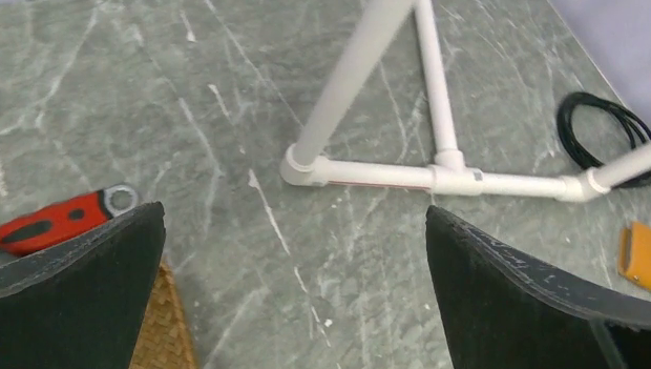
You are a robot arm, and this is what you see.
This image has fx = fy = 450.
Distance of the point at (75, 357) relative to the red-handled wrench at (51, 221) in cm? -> 35.8 centimeters
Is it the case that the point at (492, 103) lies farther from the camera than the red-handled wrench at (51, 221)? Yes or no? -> yes
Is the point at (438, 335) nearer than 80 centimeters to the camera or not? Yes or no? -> yes
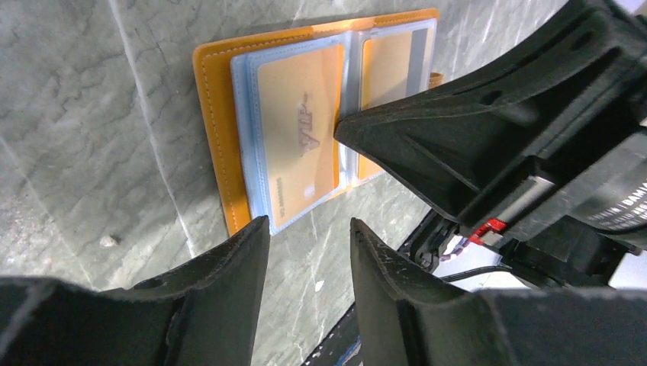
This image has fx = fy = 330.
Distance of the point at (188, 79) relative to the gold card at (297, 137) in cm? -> 5.9 centimeters
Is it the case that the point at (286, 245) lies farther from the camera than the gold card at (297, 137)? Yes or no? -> yes
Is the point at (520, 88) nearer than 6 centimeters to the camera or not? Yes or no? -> no
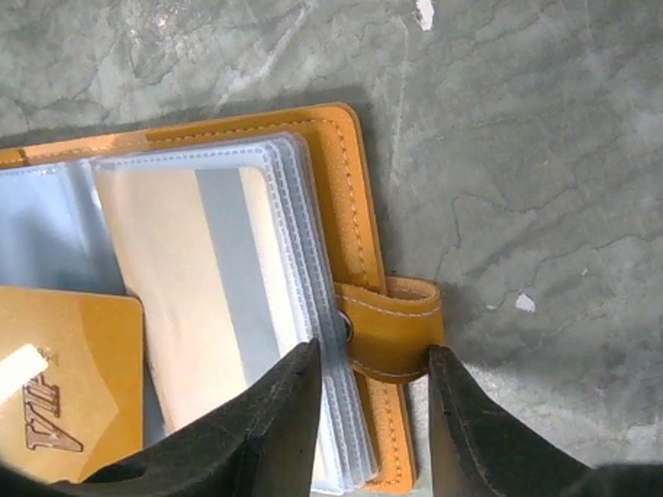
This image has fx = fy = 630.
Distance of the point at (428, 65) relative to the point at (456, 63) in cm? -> 0.6 centimeters
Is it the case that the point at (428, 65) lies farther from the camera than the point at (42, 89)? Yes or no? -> no
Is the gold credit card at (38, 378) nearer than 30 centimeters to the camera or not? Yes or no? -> yes
